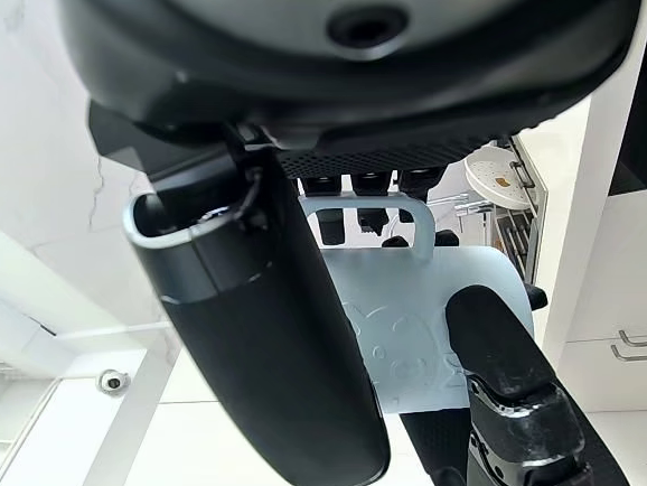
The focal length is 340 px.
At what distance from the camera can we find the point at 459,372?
0.400 ft

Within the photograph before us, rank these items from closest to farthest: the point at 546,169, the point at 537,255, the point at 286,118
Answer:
the point at 286,118 < the point at 546,169 < the point at 537,255

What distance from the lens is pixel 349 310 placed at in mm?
124

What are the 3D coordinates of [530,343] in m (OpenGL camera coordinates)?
(0.069, -0.033, -0.111)

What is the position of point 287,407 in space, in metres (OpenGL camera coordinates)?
(-0.009, -0.042, -0.085)

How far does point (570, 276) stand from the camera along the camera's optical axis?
0.53 m

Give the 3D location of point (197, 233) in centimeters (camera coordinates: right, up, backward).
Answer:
(-2.3, 0.2, -6.3)

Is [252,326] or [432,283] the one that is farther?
[432,283]

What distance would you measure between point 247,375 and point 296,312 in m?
0.02

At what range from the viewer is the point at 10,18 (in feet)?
2.67

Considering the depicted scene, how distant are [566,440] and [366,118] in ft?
0.36

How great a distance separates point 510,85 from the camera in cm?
5.7

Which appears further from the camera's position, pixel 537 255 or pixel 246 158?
pixel 537 255

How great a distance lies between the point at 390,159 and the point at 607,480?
0.450 ft

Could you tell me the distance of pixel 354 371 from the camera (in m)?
0.09

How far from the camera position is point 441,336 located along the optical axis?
0.12 metres

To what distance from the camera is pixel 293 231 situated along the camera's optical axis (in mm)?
71

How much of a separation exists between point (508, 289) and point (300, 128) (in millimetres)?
106

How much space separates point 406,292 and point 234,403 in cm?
7.1

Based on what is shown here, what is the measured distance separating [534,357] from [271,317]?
0.09 m

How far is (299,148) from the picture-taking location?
0.07 meters

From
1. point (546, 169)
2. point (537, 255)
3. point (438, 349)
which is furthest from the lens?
point (537, 255)

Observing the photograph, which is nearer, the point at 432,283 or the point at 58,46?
the point at 432,283
